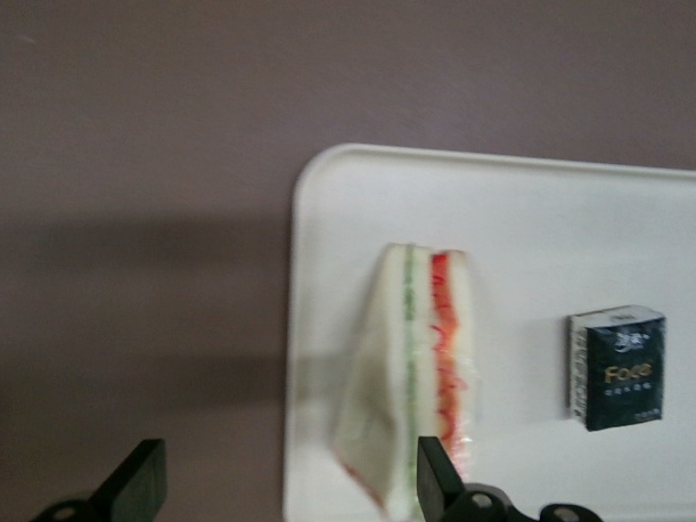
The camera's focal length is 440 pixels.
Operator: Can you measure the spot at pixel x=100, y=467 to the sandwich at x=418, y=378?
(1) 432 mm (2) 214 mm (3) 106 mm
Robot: 2
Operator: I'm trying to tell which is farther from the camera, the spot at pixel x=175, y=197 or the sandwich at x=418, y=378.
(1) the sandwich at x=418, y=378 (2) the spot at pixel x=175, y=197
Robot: 2
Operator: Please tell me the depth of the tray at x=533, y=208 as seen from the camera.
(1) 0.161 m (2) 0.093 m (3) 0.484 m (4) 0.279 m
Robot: 4
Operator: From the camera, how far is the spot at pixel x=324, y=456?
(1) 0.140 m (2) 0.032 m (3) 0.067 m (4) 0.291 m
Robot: 4
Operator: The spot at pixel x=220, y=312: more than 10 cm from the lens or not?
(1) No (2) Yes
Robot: 2
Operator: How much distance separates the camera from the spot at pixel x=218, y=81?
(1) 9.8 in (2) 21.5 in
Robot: 1
